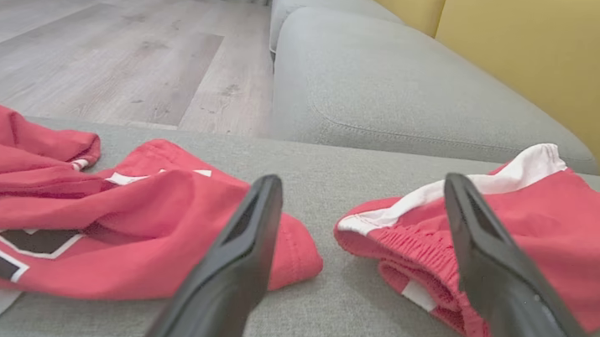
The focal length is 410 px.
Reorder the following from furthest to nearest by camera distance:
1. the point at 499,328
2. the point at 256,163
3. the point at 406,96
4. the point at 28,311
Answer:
the point at 406,96 > the point at 256,163 > the point at 28,311 > the point at 499,328

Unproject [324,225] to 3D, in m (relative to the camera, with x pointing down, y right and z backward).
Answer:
(0.040, 0.018, -0.288)

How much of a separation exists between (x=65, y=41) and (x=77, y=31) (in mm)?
180

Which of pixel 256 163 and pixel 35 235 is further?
pixel 256 163

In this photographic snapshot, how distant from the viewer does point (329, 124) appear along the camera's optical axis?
24.25 inches

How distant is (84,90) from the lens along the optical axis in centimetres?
136.8

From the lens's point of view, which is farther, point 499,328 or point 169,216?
point 169,216

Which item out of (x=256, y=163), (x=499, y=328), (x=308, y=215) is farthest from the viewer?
(x=256, y=163)

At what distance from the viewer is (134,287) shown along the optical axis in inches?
7.98

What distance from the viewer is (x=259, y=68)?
6.220 ft

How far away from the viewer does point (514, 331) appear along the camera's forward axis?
0.064 m

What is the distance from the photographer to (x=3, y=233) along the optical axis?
0.702 ft

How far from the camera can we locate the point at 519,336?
6.2 centimetres

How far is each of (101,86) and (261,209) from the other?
149.4 centimetres

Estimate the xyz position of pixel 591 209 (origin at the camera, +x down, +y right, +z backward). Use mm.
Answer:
(36, 244, -314)

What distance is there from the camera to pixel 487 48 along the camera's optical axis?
1.186 meters

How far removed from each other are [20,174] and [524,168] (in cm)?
39.3

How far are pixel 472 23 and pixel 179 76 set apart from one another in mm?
1082

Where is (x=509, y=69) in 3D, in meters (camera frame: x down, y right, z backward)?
(-0.272, 0.575, -1.052)

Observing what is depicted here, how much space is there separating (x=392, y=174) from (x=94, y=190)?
0.243 m

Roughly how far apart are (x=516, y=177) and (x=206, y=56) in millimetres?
1744

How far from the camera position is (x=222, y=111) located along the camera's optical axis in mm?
1395

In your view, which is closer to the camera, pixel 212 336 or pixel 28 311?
pixel 212 336
